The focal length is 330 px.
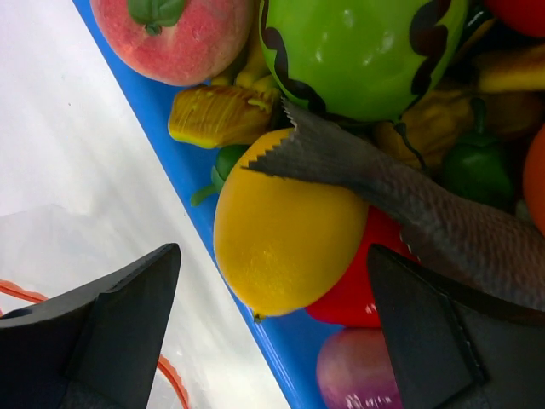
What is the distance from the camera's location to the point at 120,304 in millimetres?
93

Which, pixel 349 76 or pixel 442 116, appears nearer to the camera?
pixel 349 76

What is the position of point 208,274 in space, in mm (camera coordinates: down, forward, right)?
(72, 362, -74)

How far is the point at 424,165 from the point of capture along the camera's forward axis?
173 mm

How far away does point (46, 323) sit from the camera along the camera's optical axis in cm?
6.4

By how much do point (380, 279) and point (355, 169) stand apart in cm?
4.6

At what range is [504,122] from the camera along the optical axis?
15.6 centimetres

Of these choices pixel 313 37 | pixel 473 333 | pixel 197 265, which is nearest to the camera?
pixel 473 333

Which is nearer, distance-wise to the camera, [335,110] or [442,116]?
[335,110]

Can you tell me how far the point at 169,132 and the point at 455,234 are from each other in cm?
13.6

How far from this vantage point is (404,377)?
0.108 m

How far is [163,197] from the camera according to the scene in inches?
14.10

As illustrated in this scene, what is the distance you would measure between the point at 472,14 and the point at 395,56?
52 mm

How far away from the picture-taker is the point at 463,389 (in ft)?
0.245

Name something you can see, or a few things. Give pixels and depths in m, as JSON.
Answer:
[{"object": "lemon", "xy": [289, 204], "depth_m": 0.119}]

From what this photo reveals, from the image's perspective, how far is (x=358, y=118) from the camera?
0.138m

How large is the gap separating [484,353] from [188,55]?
15.8 centimetres

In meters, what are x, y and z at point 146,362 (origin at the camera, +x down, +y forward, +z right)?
(0.052, 0.111, -0.044)
